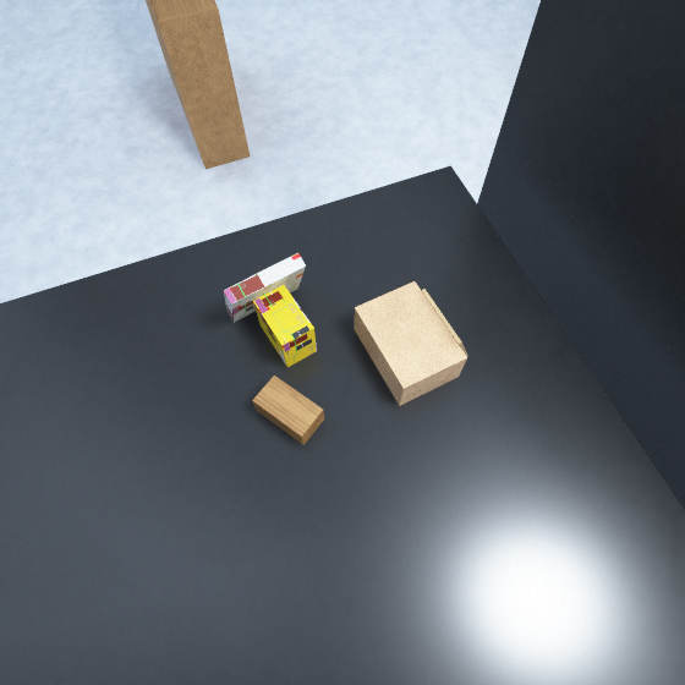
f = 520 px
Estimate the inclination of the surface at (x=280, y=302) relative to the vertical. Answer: 90 degrees.
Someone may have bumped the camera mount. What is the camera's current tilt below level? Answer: 62 degrees.
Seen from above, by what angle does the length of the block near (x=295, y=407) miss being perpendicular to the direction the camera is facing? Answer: 36 degrees.
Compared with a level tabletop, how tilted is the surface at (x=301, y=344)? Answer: 90 degrees.
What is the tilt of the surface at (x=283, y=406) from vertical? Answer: 90 degrees.
